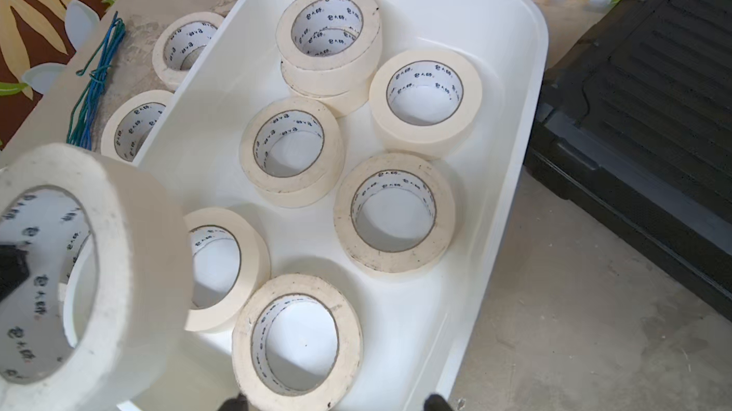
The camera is 35.5 cm above the floor.
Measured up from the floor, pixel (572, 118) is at 7.8 cm.
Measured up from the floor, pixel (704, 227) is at 7.2 cm.
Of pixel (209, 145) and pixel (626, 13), pixel (209, 145) is lower.
